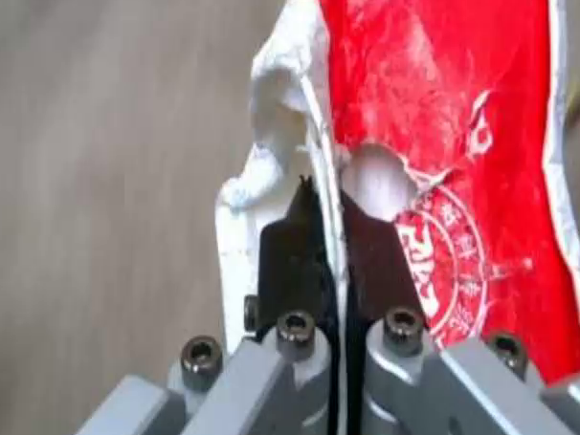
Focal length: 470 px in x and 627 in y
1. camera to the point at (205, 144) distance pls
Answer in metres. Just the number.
0.546
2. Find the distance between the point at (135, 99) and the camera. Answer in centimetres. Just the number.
61.6
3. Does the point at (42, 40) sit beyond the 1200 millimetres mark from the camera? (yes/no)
no
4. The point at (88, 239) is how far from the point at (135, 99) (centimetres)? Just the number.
18.1
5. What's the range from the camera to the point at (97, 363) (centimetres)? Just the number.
41.6
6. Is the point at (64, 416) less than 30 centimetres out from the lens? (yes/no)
no
